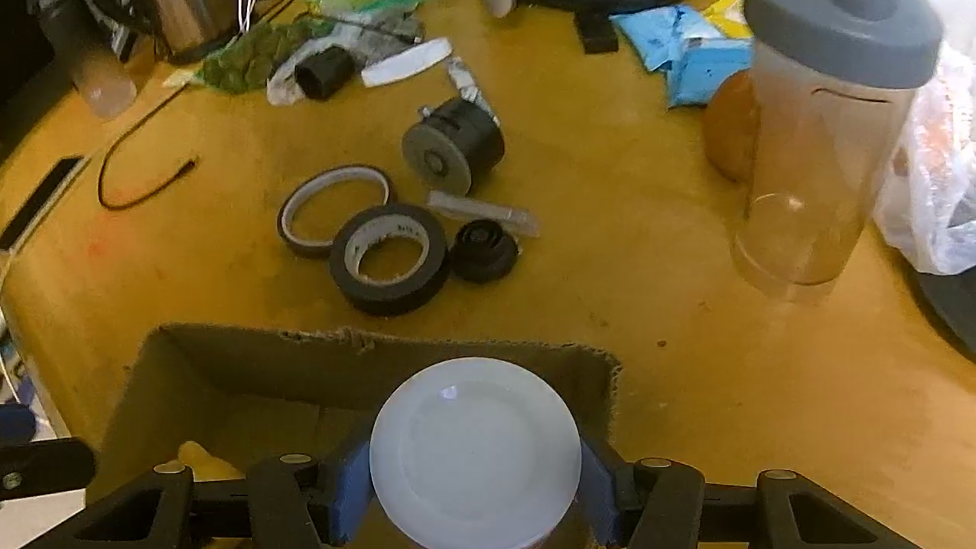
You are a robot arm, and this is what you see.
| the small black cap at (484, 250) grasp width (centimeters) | 3.8 |
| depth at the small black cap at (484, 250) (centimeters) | 32.8 |
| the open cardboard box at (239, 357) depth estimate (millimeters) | 279 |
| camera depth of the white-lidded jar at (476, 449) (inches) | 4.8 |
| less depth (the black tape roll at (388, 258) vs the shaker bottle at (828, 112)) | shaker bottle |
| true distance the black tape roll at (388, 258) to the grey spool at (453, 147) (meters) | 0.083 |
